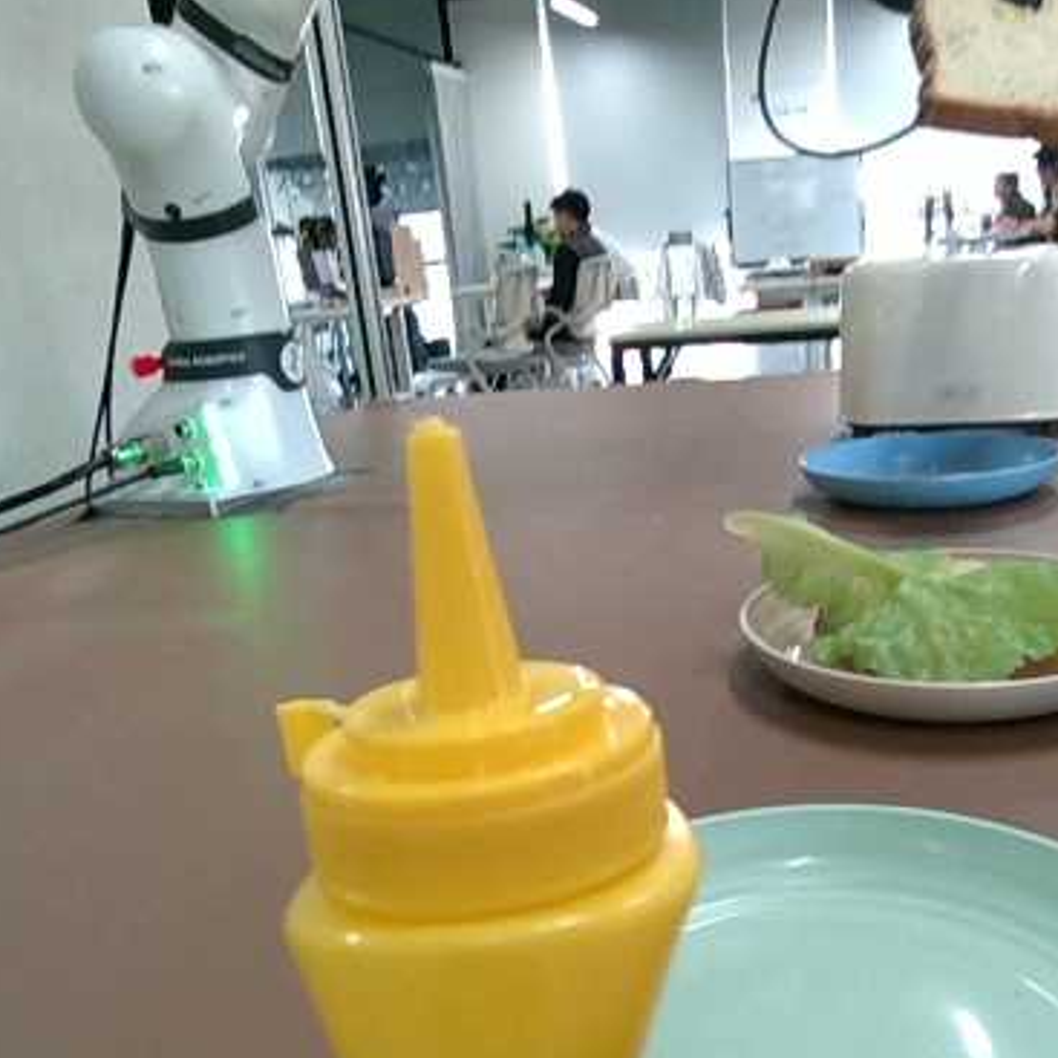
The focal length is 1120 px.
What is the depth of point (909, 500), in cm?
79.4
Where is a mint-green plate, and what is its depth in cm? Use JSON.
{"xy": [947, 987], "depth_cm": 29.8}
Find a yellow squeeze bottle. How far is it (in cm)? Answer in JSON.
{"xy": [491, 900], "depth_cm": 9.8}
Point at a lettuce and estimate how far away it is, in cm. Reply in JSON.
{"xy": [921, 618], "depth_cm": 47.6}
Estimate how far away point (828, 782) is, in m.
0.426
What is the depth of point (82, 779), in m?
0.484
